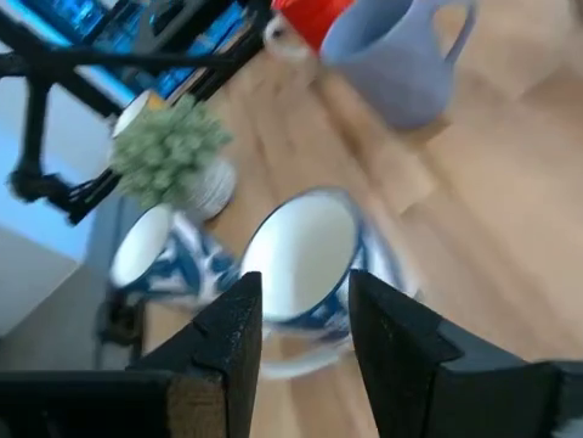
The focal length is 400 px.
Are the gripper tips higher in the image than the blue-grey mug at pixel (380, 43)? No.
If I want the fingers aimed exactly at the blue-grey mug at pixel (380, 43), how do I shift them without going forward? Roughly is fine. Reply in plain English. Approximately 72 millimetres right and 76 millimetres up.
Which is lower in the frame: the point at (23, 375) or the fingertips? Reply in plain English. The point at (23, 375) is lower in the frame.
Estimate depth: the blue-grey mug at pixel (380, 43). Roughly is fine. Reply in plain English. About 292 millimetres from the camera.
